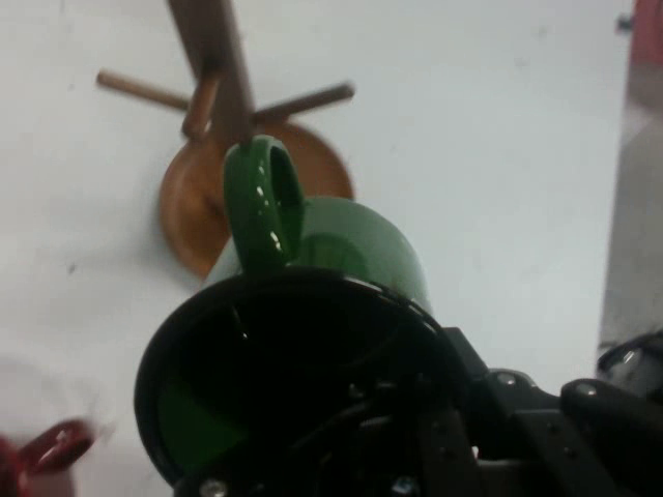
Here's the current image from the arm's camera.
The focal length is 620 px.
Give the 3D distance separating the spot at (x=442, y=137) and the spot at (x=505, y=127). [mm] Roughly is fine. Just the number. Answer: 54
Give the pixel coordinates of a rack. It may not be in the frame, in which case answer 'skip'. Answer: (x=223, y=114)
Is the spot at (x=280, y=80) further away from the camera than the red mug? Return a boolean. It may not be in the frame, in which case answer 'skip'. Answer: true
